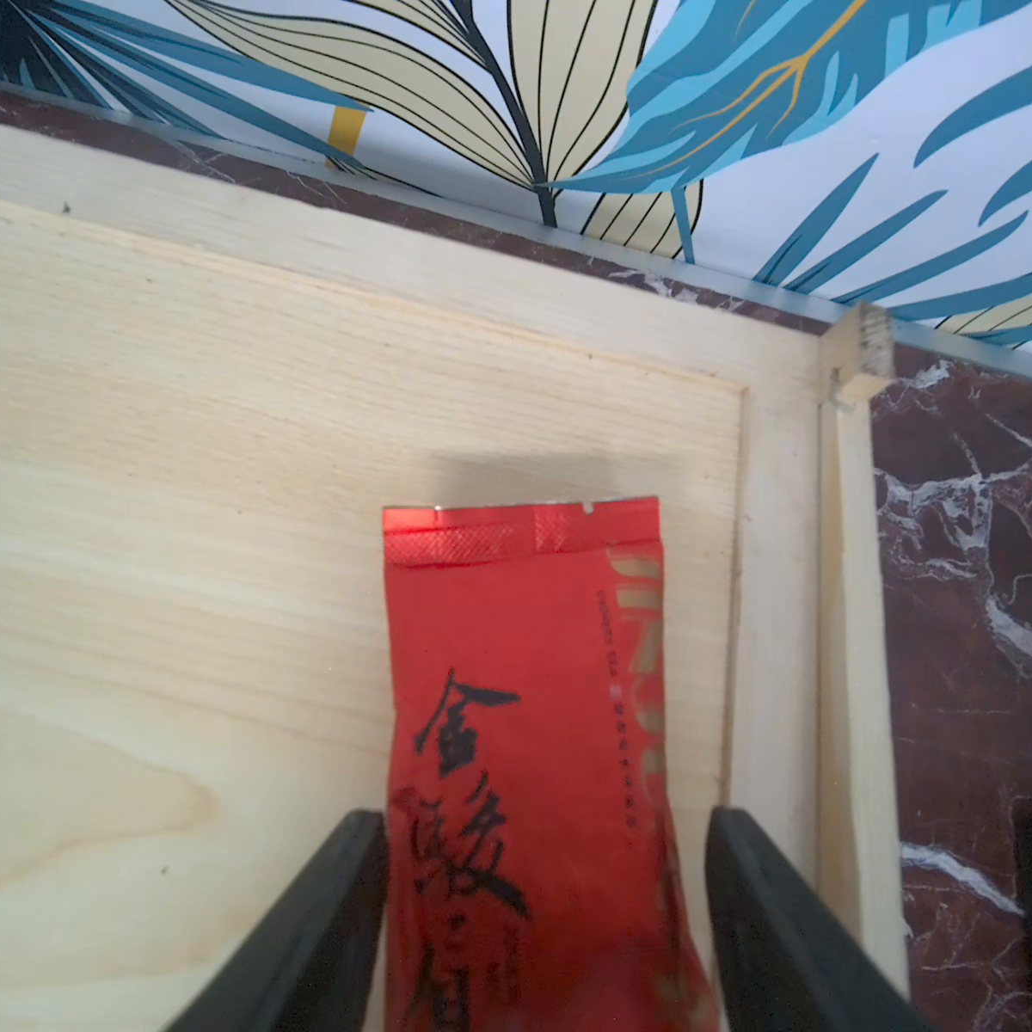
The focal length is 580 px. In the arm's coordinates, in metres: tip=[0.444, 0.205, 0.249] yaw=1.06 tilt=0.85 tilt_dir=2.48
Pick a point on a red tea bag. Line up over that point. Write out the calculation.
Red tea bag: at (537, 933)
Where the gripper would land: (547, 838)
Error right in the picture ≈ -0.003 m
Error up in the picture ≈ -0.012 m
Picture right, in the arm's axes = (cos(yaw), sin(yaw)) = (cos(1.06), sin(1.06)) = (0.489, 0.872)
Picture up, in the arm's axes = (-sin(yaw), cos(yaw)) = (-0.872, 0.489)
Move = error right × picture right + error up × picture up = -0.003 × (0.489, 0.872) + (-0.012) × (-0.872, 0.489) = (0.009, -0.008) m
Target = tip + move = (0.444, 0.205) + (0.009, -0.008) = (0.453, 0.197) m
Distance to move = √(0.009² + (-0.008)²) = 0.012 m
Lined up before the move (within 0.02 m)? 0.012 < 0.02, so yes
